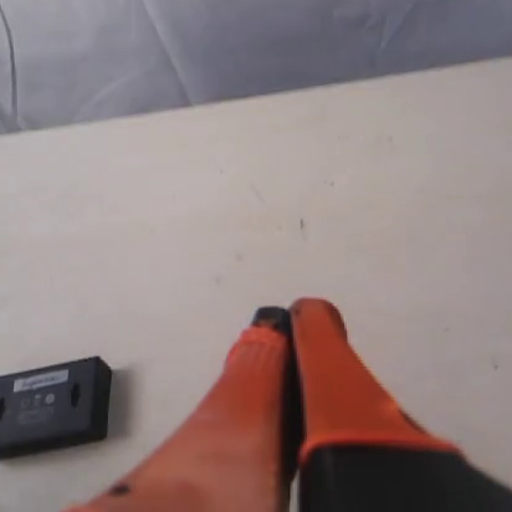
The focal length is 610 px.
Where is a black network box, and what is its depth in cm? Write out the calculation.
Location: (45, 406)
Edges: (34, 370), (51, 449)
Apparent span = √((51 - 34)² + (449 - 370)²) = 81 px
Physical span ≈ 5.7 cm
Distance from the camera = focal length · physical span / apparent span = 610 · 5.7 / 81 = 42.9 cm
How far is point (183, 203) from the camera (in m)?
0.57
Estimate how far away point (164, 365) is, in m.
0.45
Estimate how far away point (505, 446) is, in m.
0.37
